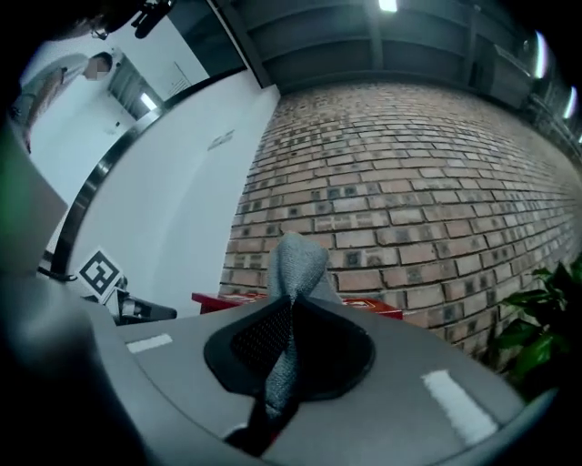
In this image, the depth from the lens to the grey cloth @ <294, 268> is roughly 0.123 m.
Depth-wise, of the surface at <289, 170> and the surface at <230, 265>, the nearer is the surface at <230, 265>.
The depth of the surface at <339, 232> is 0.413 m.
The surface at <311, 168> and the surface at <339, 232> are 0.322 m apart.
